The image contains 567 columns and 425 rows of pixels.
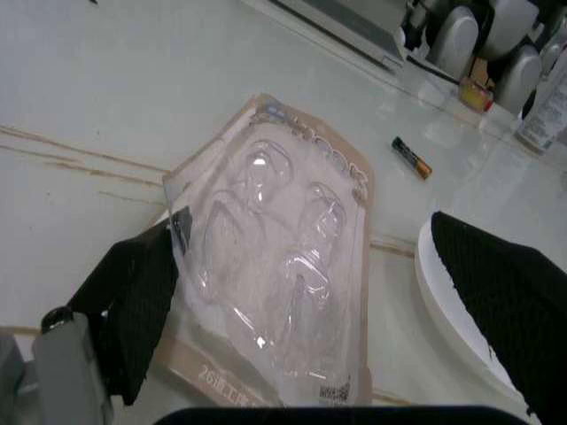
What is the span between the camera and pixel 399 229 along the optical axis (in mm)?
206

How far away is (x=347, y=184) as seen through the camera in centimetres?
20.0

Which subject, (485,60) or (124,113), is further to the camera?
(485,60)

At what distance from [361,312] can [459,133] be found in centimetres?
36.9

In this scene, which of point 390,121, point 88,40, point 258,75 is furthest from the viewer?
point 390,121

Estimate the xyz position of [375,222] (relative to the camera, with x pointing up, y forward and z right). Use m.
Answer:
(-0.005, 0.200, 0.065)

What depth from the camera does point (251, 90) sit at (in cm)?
24.7

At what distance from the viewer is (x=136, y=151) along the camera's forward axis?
6.18 inches

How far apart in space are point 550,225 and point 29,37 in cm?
50.4

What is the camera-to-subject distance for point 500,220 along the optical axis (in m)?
0.287

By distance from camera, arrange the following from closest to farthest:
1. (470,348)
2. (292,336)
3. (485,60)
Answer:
(292,336), (470,348), (485,60)

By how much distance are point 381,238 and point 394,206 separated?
41 millimetres

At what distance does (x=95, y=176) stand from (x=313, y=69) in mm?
262

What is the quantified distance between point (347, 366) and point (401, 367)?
3.5cm

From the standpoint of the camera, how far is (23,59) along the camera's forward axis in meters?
0.166

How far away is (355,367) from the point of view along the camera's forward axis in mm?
123

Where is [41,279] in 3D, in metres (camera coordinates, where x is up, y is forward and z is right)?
(-0.018, 0.103, -0.087)

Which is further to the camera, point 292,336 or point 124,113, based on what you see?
point 124,113

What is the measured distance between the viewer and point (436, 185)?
275mm

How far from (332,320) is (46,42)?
21.7 centimetres

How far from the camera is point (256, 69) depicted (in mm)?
277

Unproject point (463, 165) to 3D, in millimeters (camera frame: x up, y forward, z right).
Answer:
(42, 339, 217)
